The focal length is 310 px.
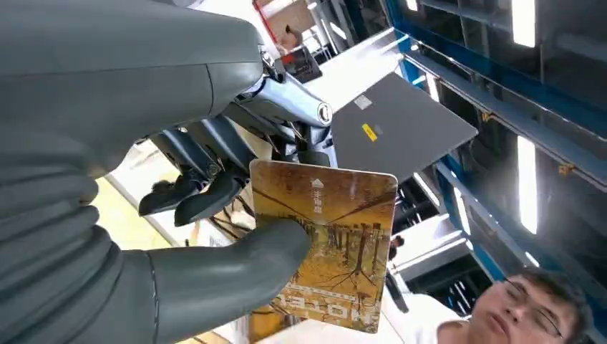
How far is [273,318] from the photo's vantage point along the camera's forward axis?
0.543m

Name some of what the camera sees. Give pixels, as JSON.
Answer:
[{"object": "card", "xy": [328, 244]}]
